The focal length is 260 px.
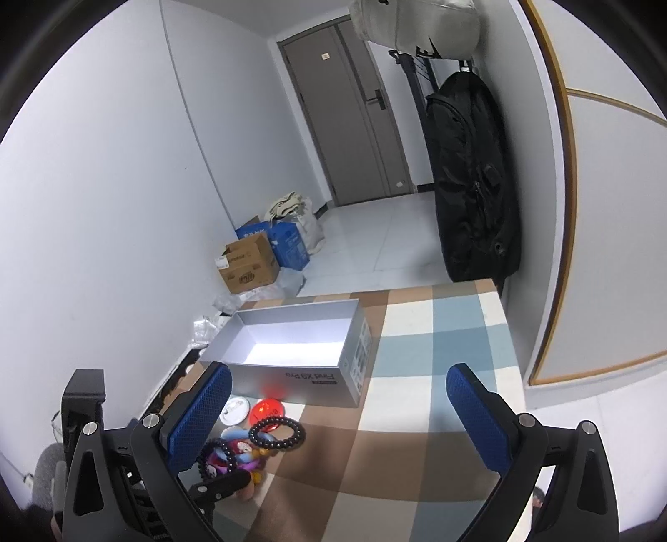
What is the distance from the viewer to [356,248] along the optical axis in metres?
1.60

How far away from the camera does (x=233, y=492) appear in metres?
0.14

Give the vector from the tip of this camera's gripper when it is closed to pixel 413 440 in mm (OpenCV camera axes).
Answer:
(60, 89, 53)

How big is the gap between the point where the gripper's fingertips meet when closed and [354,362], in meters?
0.12

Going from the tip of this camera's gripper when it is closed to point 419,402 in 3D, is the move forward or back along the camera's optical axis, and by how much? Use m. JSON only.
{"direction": "forward", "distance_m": 0.084}

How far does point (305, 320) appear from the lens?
12.33 inches

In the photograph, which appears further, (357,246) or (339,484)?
(357,246)

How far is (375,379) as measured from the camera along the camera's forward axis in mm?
255

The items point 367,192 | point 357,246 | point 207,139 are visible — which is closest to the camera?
point 207,139

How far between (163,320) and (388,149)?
7.470 feet

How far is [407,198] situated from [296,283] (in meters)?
1.50

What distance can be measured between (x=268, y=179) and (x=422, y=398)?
6.163ft

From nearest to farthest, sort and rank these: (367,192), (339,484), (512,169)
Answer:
(339,484)
(512,169)
(367,192)

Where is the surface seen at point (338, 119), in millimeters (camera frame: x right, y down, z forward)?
(-26, -1642, 2094)

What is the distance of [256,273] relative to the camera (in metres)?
1.21

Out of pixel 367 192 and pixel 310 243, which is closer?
pixel 310 243

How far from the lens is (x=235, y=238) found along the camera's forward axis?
1408 mm

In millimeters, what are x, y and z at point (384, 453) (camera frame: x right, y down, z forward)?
(36, 136, 181)

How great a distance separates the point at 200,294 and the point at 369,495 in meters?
1.25

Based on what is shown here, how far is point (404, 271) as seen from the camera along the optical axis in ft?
4.03

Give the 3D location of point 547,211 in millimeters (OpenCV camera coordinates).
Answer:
(293, -112, 265)

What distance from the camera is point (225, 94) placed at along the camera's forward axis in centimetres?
124.9

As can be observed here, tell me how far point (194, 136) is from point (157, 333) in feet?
3.49

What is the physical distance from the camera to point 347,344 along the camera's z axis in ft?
0.74

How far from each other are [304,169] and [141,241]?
5.878 ft

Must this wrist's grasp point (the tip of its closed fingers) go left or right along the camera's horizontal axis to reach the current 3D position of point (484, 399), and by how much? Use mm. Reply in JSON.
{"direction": "right", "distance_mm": 50}

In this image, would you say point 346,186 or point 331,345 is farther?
point 346,186
